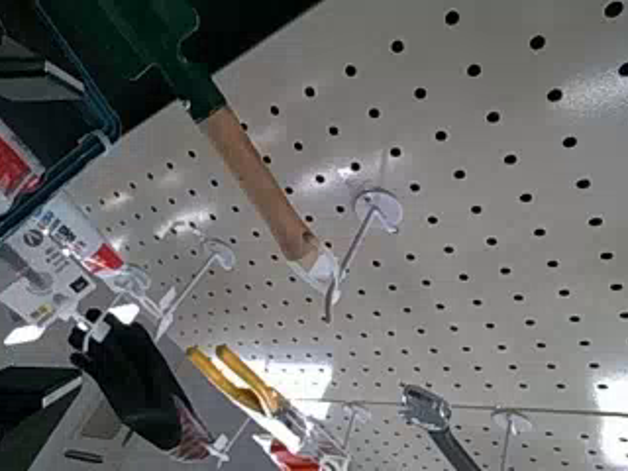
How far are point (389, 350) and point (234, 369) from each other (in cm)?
15.5

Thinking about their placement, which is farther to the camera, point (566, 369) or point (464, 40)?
point (566, 369)

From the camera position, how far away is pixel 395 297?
14.32 inches

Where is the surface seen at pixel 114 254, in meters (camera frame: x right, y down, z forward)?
(-0.143, 0.013, 0.293)

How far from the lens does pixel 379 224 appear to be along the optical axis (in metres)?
0.31

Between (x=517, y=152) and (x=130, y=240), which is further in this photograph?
(x=130, y=240)

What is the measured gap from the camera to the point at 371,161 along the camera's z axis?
0.918ft

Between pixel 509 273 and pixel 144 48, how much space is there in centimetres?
27.0

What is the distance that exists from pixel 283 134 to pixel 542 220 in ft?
0.56

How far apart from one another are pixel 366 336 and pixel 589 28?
0.981 ft

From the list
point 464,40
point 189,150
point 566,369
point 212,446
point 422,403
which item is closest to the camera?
point 464,40

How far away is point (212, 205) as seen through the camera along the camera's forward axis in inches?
14.05

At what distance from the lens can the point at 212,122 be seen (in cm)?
18.7

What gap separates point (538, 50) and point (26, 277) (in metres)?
0.44

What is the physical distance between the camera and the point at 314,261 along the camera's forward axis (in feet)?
0.74

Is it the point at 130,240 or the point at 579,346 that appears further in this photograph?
the point at 130,240

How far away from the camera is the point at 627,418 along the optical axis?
377 millimetres

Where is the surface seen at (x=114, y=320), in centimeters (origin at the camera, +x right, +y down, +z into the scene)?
(-21.7, 9.3, 44.6)

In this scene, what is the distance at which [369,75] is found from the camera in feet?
0.79

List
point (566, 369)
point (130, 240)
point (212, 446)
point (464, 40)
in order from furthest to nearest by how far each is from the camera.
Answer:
point (212, 446)
point (130, 240)
point (566, 369)
point (464, 40)

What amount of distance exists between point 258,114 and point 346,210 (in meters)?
0.09

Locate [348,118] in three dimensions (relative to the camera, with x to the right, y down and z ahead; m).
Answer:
(0.021, -0.072, 0.264)

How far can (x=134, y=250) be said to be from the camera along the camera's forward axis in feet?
1.47
